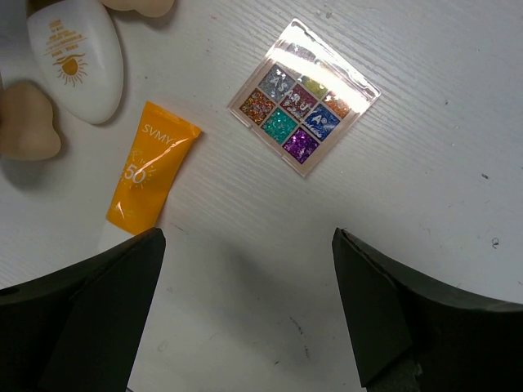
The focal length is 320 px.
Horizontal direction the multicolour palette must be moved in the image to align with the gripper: left.
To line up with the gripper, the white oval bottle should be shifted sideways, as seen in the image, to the right.
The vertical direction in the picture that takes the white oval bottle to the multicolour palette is down.
